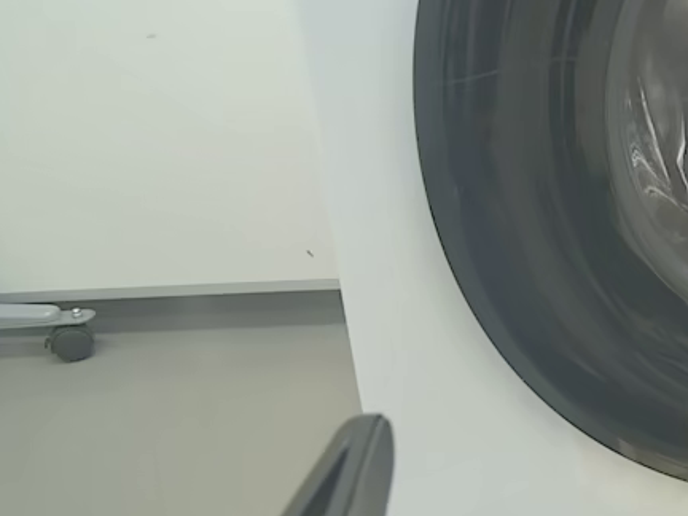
the door located at (x=529, y=218) or the spot at (x=86, y=359) in front - The door located at (x=529, y=218)
the spot at (x=682, y=387) or the spot at (x=257, y=301) in front - The spot at (x=682, y=387)
the spot at (x=682, y=456) or the spot at (x=145, y=107) in front - The spot at (x=682, y=456)
the spot at (x=147, y=390) or the spot at (x=185, y=311) in front - The spot at (x=147, y=390)
spatial distance the door located at (x=529, y=218) to the spot at (x=147, y=390) - 0.813m
real distance the spot at (x=682, y=456) to the spot at (x=257, y=301) - 0.918m
